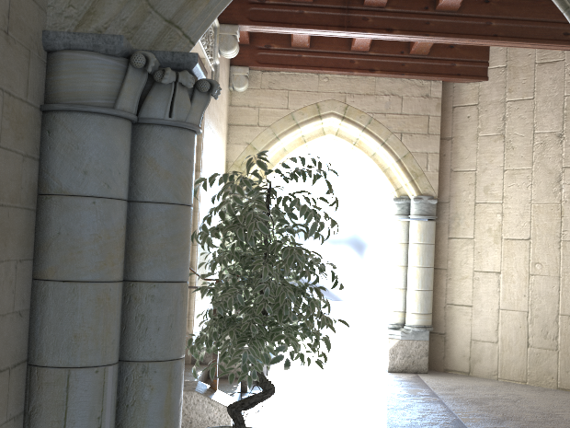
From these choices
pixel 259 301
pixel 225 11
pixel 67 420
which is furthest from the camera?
pixel 225 11

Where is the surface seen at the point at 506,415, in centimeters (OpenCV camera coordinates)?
(165, 151, 598)

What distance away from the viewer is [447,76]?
8.00m

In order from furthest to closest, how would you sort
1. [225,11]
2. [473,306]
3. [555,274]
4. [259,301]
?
1. [473,306]
2. [555,274]
3. [225,11]
4. [259,301]

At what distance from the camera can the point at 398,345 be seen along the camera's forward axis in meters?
8.00

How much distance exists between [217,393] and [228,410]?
2.60 ft

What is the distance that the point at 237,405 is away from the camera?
3754 mm

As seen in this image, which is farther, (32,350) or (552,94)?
(552,94)

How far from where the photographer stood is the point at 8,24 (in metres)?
2.03

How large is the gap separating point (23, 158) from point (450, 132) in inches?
259

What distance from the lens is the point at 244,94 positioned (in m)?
8.15

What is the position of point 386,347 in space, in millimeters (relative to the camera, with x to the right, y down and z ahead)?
(1029, 1349, 8185)

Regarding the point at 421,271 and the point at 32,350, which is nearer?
the point at 32,350

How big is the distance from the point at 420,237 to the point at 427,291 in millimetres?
537

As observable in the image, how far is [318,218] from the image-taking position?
3.95 meters

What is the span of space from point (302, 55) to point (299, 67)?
13 centimetres

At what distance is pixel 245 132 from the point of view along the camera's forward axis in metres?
8.14

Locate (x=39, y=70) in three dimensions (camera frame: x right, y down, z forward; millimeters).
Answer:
(-664, -390, 2279)

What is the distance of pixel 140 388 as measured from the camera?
2402mm

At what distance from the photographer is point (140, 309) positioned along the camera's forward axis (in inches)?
94.9

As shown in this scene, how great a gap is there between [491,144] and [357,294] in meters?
2.84

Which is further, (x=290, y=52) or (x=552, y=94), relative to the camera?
(x=290, y=52)

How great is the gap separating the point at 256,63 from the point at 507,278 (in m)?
3.21
